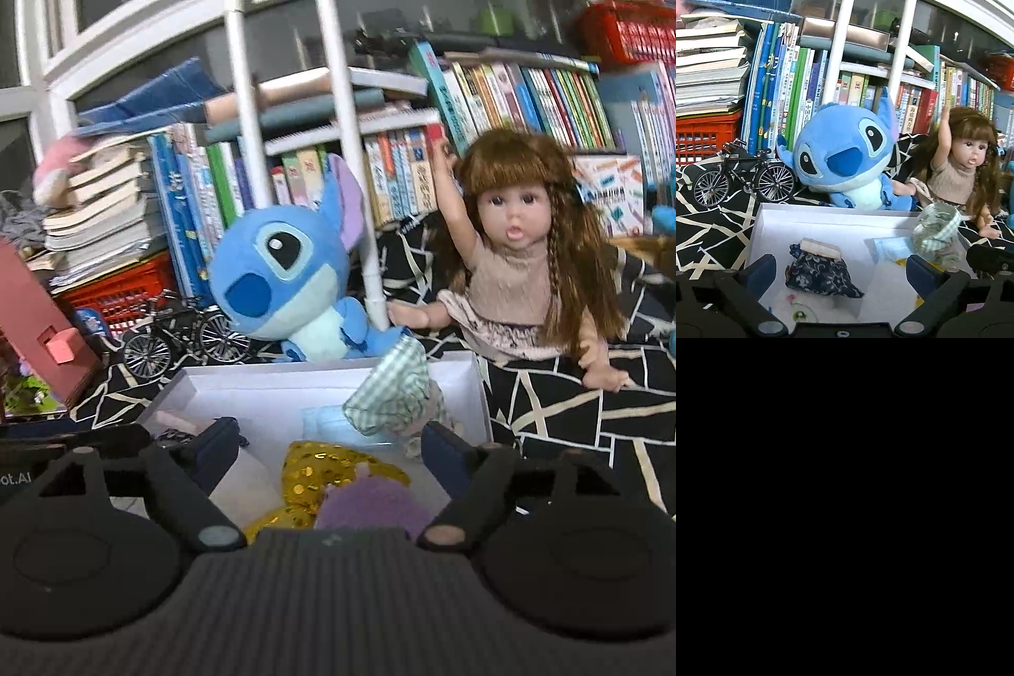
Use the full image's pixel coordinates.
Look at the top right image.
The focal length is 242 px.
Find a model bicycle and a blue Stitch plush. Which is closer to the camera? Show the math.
Model bicycle: at (744, 177), depth ~ 37.5 cm
Blue Stitch plush: at (847, 164), depth ~ 31.0 cm
Comparison: 31.0 < 37.5
Closer to the camera: blue Stitch plush
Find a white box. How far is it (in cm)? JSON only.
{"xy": [831, 222], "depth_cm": 35.0}
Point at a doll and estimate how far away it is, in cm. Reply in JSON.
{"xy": [960, 167], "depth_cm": 40.6}
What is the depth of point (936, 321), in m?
0.06
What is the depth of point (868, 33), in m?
0.37
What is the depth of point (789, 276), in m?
0.21
